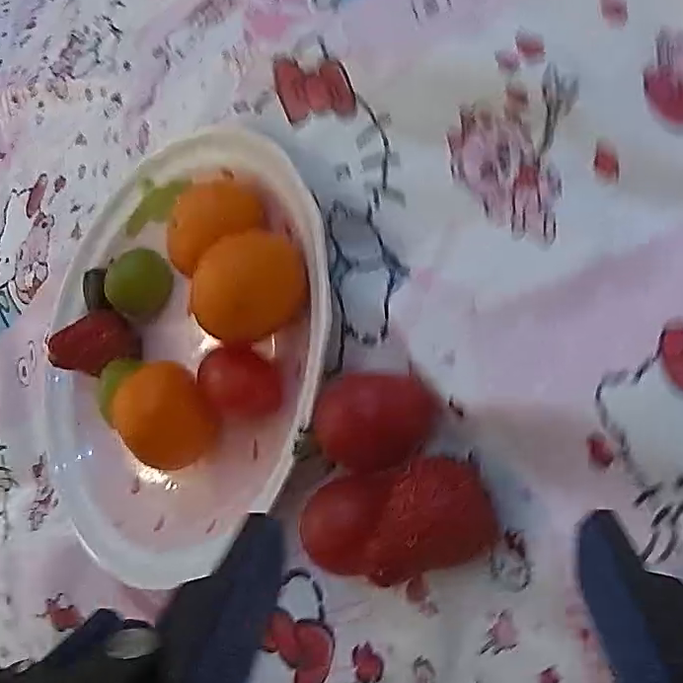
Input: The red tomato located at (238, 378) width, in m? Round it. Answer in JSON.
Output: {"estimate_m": 0.03}
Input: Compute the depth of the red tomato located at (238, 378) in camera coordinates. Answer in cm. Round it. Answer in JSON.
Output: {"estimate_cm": 21}
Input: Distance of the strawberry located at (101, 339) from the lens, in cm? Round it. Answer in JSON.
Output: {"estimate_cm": 26}
